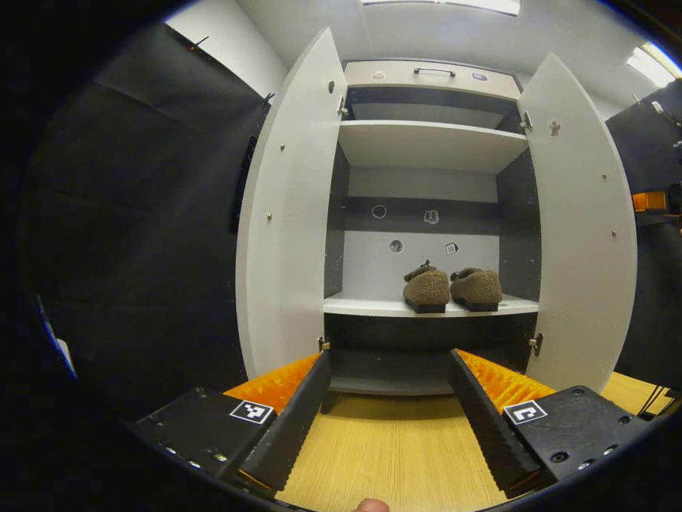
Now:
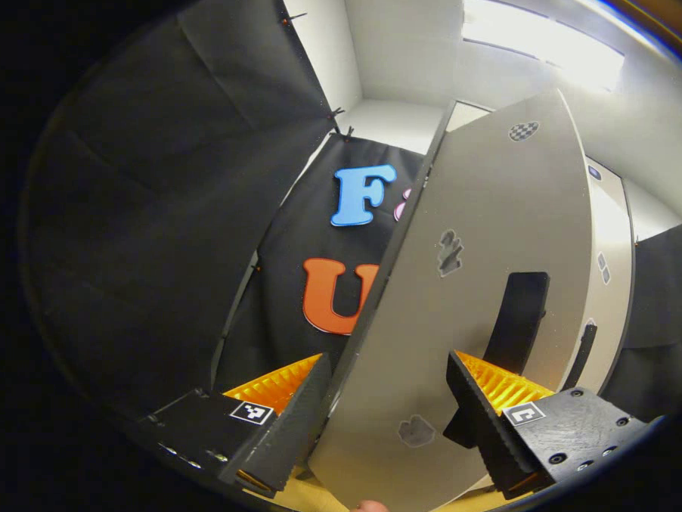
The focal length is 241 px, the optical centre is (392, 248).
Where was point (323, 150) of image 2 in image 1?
hidden
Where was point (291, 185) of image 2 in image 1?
hidden
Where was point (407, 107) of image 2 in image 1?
hidden
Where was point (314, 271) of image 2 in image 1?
hidden
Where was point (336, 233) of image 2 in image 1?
hidden
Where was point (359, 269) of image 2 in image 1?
hidden
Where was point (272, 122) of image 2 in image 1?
[216, 124]
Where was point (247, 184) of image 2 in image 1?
[215, 178]
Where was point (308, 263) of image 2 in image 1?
hidden
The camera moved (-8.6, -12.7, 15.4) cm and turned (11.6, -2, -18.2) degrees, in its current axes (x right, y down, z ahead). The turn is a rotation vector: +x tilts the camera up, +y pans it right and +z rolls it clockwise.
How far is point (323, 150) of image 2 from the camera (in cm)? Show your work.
Same point in image 1: hidden, so can't triangulate
Depth by eye ≈ 110.1 cm
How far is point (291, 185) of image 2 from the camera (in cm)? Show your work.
Same point in image 1: hidden, so can't triangulate
Depth by eye ≈ 99.3 cm
